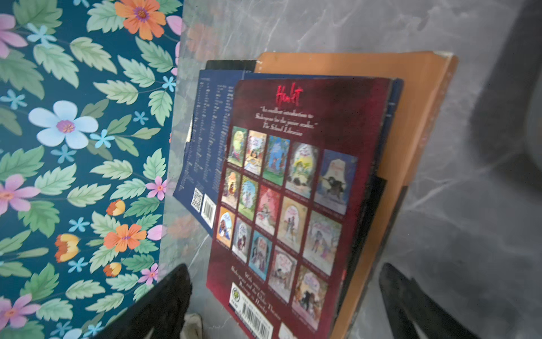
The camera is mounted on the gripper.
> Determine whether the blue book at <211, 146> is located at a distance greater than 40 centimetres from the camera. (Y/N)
N
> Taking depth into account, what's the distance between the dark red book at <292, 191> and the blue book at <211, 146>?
Roughly 15.2 centimetres in a straight line.
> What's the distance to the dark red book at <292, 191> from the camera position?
Looks like 13.0 centimetres.
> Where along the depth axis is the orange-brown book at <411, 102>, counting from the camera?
About 10.0 centimetres from the camera.
